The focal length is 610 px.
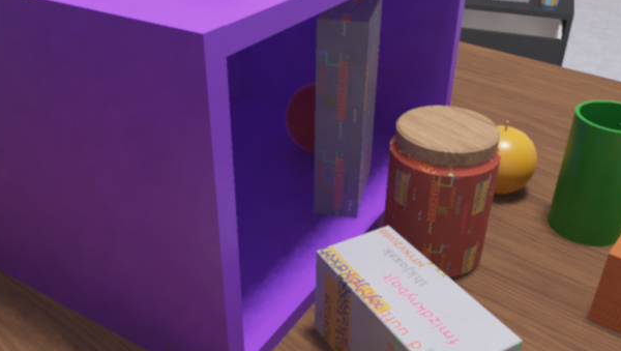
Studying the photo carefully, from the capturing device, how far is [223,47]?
28.9cm

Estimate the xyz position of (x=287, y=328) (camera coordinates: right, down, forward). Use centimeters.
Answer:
(-1.7, 11.3, 44.6)

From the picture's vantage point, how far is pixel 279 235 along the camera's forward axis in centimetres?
52.7

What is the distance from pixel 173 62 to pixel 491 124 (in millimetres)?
278

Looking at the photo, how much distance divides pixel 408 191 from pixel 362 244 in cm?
7.1

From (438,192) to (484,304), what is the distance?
3.98 inches

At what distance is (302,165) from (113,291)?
265 mm

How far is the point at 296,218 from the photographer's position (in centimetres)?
54.9

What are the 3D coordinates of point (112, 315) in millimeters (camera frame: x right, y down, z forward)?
(-143, 101, 437)

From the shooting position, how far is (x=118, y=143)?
34.3cm

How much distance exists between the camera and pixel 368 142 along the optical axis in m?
0.57

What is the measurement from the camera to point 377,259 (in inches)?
16.12

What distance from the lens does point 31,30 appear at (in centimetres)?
33.9

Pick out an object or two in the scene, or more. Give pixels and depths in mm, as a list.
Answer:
- box (412, 333): 351 mm
- jar (443, 183): 451 mm

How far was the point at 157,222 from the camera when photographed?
35.7 cm
